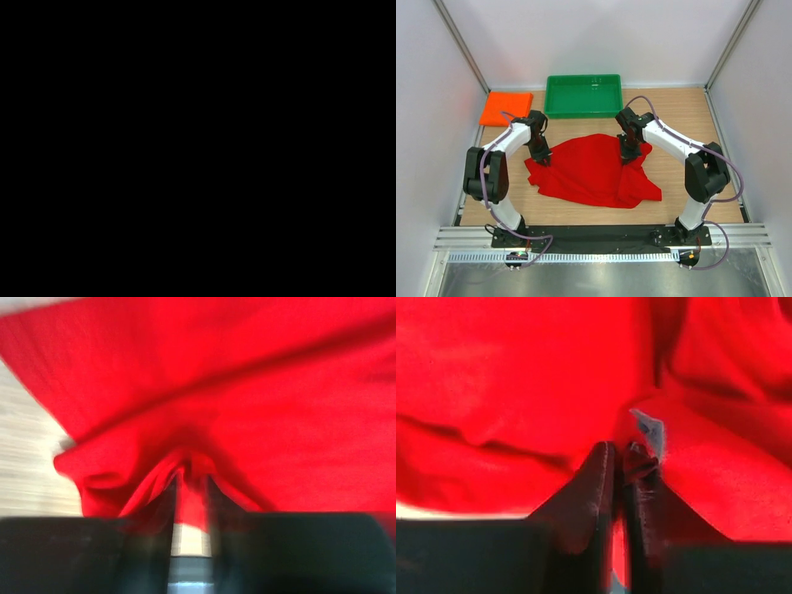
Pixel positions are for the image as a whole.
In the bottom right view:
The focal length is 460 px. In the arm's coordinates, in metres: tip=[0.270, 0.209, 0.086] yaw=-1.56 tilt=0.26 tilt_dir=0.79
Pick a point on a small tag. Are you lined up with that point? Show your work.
Small tag: at (648, 432)
Going straight down, the gripper lands at: (650, 347)
Offset right in the image ≈ 0.010 m
Offset up in the image ≈ 0.018 m, after correcting for the viewing angle (in raw pixels, the point is below the landing spot)
Image right, in the arm's axes = (cos(yaw), sin(yaw)) = (cos(-1.56), sin(-1.56)) = (0.011, -1.000)
Image up, in the arm's axes = (-sin(yaw), cos(yaw)) = (1.000, 0.011)
Move = offset right * image right + offset up * image up = 0.010 * (0.011, -1.000) + 0.018 * (1.000, 0.011) = (0.018, -0.010) m
Goal = tip + move = (0.270, 0.209) + (0.018, -0.010) = (0.288, 0.199) m
Distance to move = sqrt(0.018^2 + (-0.010)^2) = 0.021 m
Lined up (within 0.02 m)? 0.021 >= 0.02, so no
